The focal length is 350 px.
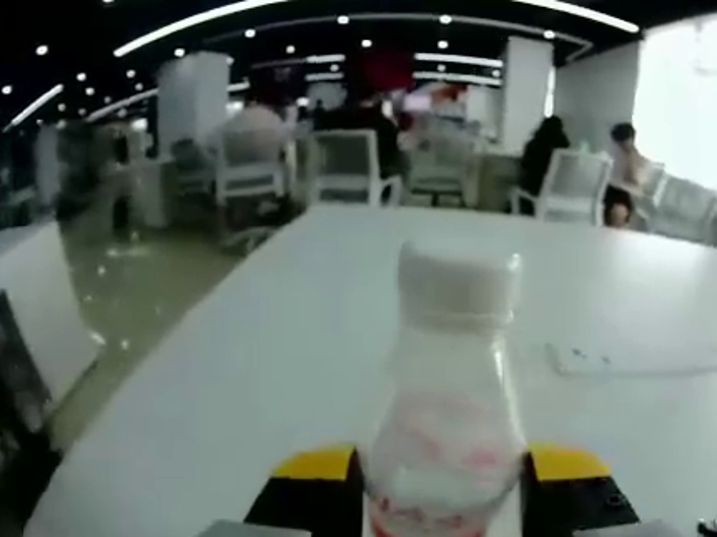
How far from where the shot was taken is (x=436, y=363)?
0.082 m

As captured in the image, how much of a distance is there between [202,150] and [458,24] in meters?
3.958

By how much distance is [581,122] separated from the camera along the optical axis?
13.988 ft

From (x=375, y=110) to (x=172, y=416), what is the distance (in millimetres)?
2270

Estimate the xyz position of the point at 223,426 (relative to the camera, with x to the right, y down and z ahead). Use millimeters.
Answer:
(-118, 125, 257)

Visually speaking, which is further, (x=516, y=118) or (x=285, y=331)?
(x=516, y=118)

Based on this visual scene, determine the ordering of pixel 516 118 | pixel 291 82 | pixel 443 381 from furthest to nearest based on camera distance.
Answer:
pixel 516 118 > pixel 291 82 > pixel 443 381

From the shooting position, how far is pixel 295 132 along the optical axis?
2.740 metres

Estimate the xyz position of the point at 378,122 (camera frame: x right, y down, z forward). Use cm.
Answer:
(9.5, -95.9, 218.3)

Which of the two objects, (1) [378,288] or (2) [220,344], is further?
(1) [378,288]

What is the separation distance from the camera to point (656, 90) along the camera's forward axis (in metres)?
2.447

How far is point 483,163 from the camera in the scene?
258.0 centimetres

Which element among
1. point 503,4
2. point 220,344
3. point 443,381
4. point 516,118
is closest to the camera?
point 443,381

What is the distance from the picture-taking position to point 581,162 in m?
1.655

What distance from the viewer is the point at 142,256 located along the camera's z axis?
305.0cm

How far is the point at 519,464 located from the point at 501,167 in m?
2.807

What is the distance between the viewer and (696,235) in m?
1.491

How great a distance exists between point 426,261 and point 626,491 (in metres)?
0.245

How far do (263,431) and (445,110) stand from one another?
5606 millimetres

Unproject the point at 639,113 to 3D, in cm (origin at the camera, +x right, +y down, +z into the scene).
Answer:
(307.6, -192.1, 282.3)

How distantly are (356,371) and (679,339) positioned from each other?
1.345 feet

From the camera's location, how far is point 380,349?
1.136 ft

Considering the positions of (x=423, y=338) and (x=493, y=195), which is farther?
(x=493, y=195)
